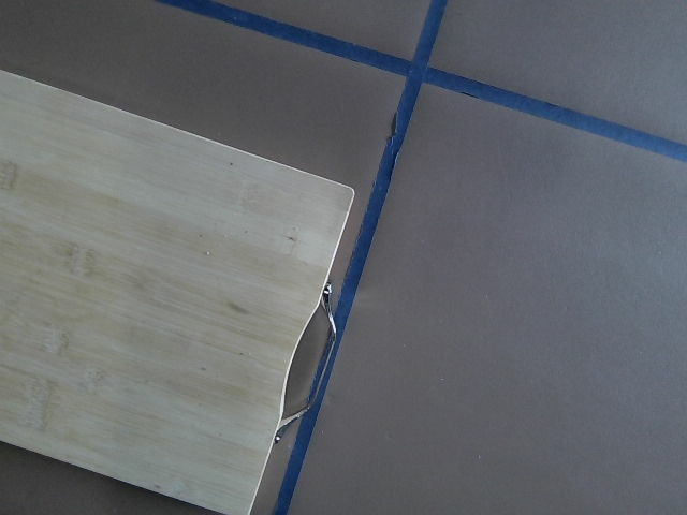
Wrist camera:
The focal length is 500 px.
- 3D distance between the spot at pixel [35, 113] and the spot at pixel [637, 17]: 396 millimetres
- 3D distance between the spot at pixel [62, 479] and the spot at pixel [111, 363]: 99 millimetres
- 3D distance between the spot at pixel [184, 288] and the spot at pixel [218, 330]: 36 millimetres
